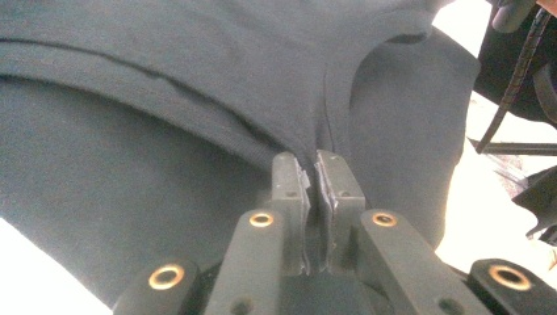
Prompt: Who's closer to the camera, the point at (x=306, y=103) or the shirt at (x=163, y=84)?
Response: shirt at (x=163, y=84)

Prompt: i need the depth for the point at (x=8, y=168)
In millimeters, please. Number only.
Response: 108

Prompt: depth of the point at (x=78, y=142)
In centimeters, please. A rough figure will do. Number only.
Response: 13

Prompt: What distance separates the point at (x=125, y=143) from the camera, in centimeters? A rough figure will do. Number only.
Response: 13

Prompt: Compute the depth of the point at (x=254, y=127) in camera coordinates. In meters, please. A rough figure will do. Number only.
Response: 0.14

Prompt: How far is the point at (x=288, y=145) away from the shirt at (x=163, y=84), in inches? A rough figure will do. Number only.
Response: 3

